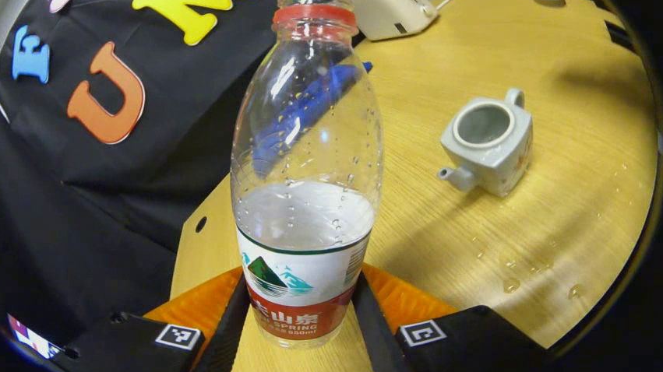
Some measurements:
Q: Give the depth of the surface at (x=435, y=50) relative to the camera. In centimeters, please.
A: 35.8 centimetres
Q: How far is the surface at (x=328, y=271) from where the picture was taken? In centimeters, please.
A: 9.6 centimetres
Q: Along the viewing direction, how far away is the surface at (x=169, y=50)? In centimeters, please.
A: 45.0 centimetres
